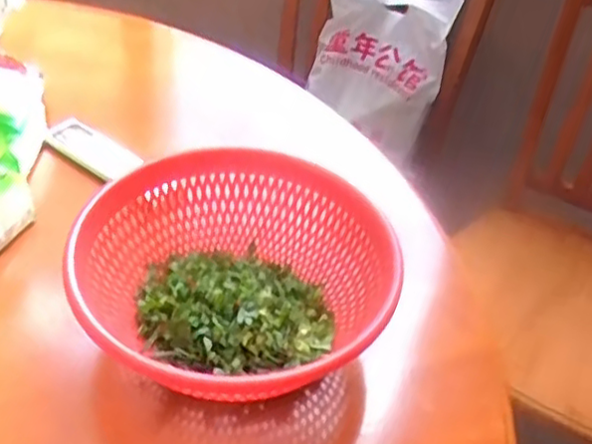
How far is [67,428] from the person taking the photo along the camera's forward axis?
560 mm

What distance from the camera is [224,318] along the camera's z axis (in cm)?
55.3

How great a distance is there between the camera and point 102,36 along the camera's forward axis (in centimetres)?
148.0

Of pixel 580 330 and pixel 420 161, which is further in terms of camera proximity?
pixel 420 161

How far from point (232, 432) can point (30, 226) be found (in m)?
0.29

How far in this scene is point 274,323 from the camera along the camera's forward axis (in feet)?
1.84

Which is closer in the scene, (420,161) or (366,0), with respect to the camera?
(366,0)

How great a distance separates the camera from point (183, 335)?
54.4 cm

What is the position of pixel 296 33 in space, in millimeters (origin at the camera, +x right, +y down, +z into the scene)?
(2, -375, 1350)

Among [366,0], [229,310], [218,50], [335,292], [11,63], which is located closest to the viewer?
[229,310]

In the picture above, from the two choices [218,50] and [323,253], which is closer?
[323,253]

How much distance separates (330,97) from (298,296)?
30.28 inches

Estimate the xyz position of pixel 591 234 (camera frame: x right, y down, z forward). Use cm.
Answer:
(52.7, 2.2, 120.3)

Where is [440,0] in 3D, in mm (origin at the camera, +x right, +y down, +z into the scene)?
(243, -373, 1140)

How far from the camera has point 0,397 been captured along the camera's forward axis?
1.825ft

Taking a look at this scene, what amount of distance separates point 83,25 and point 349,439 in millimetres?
1191

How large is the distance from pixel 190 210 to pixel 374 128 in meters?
0.76

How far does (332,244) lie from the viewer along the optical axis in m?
0.63

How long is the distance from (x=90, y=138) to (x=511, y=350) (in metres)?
0.66

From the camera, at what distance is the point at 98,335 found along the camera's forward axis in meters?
0.47

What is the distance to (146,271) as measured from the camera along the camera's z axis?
2.008 ft

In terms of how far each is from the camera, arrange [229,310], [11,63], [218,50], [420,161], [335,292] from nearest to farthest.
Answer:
[229,310], [335,292], [11,63], [218,50], [420,161]

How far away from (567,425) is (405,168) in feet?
2.13
